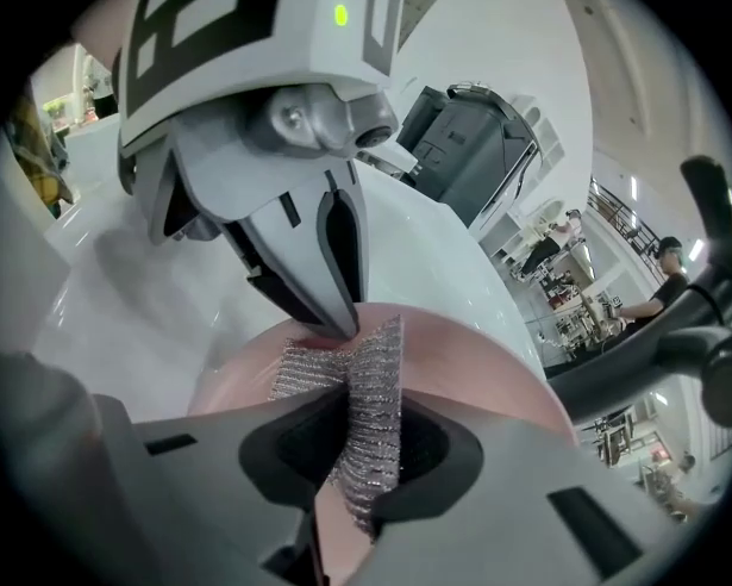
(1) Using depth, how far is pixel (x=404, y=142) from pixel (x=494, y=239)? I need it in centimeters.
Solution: about 179.4 cm
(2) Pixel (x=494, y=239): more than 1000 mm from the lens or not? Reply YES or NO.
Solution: YES
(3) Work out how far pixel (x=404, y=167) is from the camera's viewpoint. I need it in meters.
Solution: about 0.536 m
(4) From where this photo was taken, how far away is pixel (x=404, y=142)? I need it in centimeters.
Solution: about 112.7 cm
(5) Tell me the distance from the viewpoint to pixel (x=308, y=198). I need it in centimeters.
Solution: about 6.6 cm
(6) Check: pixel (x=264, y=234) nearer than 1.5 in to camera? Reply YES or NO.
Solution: NO
